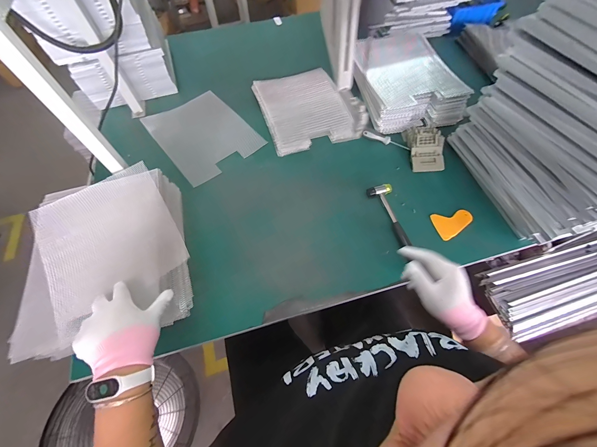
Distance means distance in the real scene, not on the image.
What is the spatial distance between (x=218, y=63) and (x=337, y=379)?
1291 mm

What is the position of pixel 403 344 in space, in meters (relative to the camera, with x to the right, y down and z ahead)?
(0.130, 0.150, 0.324)

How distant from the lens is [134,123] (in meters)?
0.836

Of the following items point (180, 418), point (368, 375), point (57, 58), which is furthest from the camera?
point (180, 418)

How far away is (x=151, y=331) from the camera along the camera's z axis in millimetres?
385

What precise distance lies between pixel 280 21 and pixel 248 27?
13.7 centimetres

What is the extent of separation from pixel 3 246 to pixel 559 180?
2.248 m

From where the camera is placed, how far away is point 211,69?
114.8cm

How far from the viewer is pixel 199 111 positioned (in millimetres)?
811

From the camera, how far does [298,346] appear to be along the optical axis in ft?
2.623

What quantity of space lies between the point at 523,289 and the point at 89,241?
1059mm

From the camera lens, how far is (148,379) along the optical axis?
1.130ft

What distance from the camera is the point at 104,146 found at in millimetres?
565

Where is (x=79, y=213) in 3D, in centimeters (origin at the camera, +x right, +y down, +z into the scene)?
(-46.9, -2.1, 55.8)

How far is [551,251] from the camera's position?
744 mm

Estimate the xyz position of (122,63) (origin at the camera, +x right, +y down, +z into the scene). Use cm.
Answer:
(-51.5, -46.9, 76.5)

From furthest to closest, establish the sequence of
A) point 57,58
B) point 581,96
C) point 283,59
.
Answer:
point 283,59, point 57,58, point 581,96

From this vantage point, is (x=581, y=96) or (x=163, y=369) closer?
(x=581, y=96)

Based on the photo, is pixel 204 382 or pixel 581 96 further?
pixel 204 382

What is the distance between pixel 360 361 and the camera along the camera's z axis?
308 millimetres

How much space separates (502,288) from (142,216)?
3.039 feet

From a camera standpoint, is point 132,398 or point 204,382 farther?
point 204,382

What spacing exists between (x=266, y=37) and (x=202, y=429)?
1598 mm
